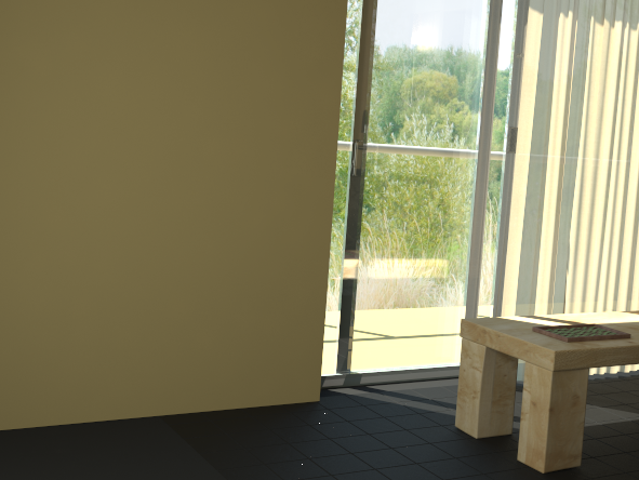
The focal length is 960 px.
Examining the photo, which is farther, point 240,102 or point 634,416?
point 634,416

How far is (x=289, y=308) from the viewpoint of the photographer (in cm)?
365

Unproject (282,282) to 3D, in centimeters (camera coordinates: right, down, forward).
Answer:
(-14, 16, 362)

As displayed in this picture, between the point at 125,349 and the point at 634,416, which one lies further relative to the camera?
the point at 634,416

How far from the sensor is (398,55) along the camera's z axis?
391 cm

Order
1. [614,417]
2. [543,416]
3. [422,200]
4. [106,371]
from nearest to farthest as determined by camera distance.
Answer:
[543,416]
[106,371]
[614,417]
[422,200]

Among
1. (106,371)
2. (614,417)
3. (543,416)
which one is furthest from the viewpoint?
(614,417)

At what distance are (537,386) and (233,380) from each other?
3.72ft

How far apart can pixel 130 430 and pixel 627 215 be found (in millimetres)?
2408

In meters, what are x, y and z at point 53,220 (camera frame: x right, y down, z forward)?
(-0.87, -0.07, 3.21)

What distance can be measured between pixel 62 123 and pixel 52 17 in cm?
34

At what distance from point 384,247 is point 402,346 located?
448mm

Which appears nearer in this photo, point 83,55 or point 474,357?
point 83,55

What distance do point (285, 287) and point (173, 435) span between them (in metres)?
0.69

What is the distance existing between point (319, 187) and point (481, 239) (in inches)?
37.2

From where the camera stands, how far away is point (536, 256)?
13.5 feet

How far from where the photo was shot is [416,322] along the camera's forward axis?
4.13 meters

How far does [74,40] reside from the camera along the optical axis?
3161 mm

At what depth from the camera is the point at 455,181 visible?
162 inches

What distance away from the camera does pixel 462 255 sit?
4.19m

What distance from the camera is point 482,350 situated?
3.37m

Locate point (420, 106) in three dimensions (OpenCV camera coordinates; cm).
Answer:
(42, -56, 399)

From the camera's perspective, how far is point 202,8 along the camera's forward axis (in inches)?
131
